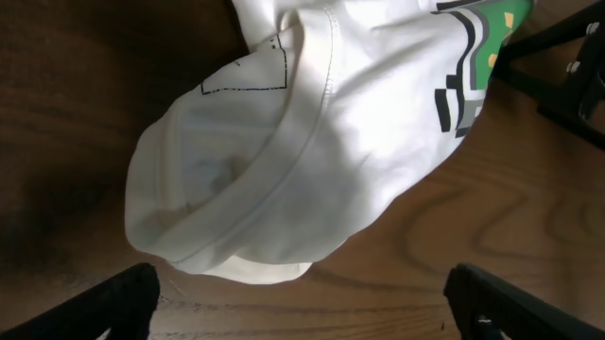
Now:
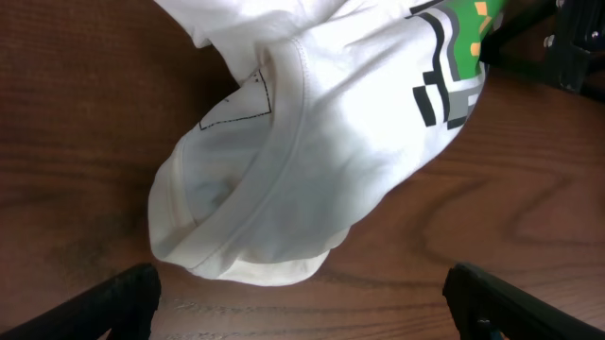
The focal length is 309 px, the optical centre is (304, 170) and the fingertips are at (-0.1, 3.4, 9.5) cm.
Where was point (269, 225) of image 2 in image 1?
[276, 222]
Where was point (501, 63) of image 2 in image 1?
[509, 79]
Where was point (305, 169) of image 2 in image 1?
[321, 161]
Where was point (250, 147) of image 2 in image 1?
[258, 126]
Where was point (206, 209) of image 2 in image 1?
[203, 193]
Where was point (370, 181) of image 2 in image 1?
[385, 183]
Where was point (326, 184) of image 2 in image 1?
[340, 181]
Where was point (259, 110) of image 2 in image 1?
[273, 83]
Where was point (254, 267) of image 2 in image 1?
[245, 264]
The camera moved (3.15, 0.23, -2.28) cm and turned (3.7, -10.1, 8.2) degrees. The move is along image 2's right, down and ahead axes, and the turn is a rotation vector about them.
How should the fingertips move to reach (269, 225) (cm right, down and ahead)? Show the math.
In image 1: (276, 222)
Lens distortion: small
Corrected for the turn = (276, 222) rotated by (-3.7, 10.1, -8.2) degrees = (340, 242)
Parallax in x = 340 - 269 = 71 px
Pixels from centre = 340 - 304 = 36 px
Depth = (focal length × move right - pixels from centre × move ahead) / parallax = (309 × 3.15 - 36 × (-2.28)) / 71 = (973.35 - (-82.08)) / 71 = 1055.43 / 71 = 14.9 cm
Right of the camera = (x - centre x) × depth / focal length = (269 - 304) × 14.9 / 309 = -1.7 cm
Down from the camera = (y - centre y) × depth / focal length = (225 - 170) × 14.9 / 309 = 2.7 cm
Offset = (right, down, depth) - fingertips = (-1.7, 2.7, 14.9) - (-0.1, 3.4, 9.5) = (-1.6, -0.7, 5.4) cm
Between the fingers? no
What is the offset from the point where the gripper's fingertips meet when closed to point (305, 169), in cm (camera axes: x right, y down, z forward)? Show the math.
In image 1: (321, 161)
Lens distortion: small
Corrected for the turn = (321, 161) rotated by (-3.7, 10.1, -8.2) degrees = (377, 175)
Parallax in x = 377 - 305 = 72 px
Pixels from centre = 377 - 304 = 73 px
Depth = (focal length × move right - pixels from centre × move ahead) / parallax = (309 × 3.15 - 73 × (-2.28)) / 72 = (973.35 - (-166.44)) / 72 = 1139.79 / 72 = 15.8 cm
Right of the camera = (x - centre x) × depth / focal length = (305 - 304) × 15.8 / 309 = 0.1 cm
Down from the camera = (y - centre y) × depth / focal length = (169 - 170) × 15.8 / 309 = -0.1 cm
Offset = (right, down, depth) - fingertips = (0.1, -0.1, 15.8) - (-0.1, 3.4, 9.5) = (0.2, -3.5, 6.3) cm
Between the fingers? no
